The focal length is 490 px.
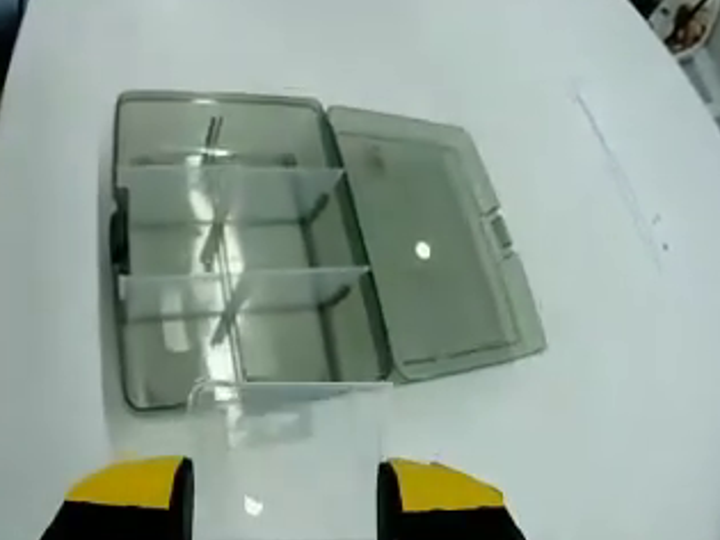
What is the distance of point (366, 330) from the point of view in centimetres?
23.1

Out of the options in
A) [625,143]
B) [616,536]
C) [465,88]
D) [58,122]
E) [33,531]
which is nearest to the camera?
[33,531]

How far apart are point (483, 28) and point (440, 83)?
0.524 ft

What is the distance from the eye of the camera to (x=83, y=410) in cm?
19.2

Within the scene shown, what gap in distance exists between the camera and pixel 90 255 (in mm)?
223

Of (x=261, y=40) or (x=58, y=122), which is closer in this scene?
(x=58, y=122)

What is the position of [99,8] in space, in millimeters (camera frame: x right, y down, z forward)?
(-194, -203, 293)

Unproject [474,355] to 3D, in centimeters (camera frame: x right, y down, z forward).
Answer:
(6.4, 4.7, 26.0)

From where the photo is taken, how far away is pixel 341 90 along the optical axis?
1.142 feet

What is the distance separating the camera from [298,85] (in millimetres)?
332

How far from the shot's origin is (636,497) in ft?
1.006

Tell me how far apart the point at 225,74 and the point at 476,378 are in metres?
0.264

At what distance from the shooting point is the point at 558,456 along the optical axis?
291mm

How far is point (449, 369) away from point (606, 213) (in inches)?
11.54

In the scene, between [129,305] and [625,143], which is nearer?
[129,305]

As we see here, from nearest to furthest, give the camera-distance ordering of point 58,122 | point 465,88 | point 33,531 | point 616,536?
point 33,531 → point 58,122 → point 616,536 → point 465,88

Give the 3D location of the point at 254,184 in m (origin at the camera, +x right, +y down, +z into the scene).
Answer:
(-0.052, -0.043, 0.236)

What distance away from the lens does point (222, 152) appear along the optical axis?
278 millimetres

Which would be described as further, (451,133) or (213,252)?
(451,133)

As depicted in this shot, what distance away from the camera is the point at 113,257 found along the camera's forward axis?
0.191 meters

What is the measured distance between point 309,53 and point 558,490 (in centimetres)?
36.7

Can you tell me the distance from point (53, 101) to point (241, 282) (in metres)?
0.182

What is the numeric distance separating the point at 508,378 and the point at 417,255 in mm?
105
